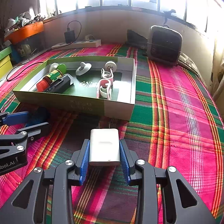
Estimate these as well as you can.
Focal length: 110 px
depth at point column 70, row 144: 125 mm
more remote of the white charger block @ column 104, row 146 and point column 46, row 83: point column 46, row 83
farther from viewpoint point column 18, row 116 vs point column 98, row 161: point column 18, row 116
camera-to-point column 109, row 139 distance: 111 mm
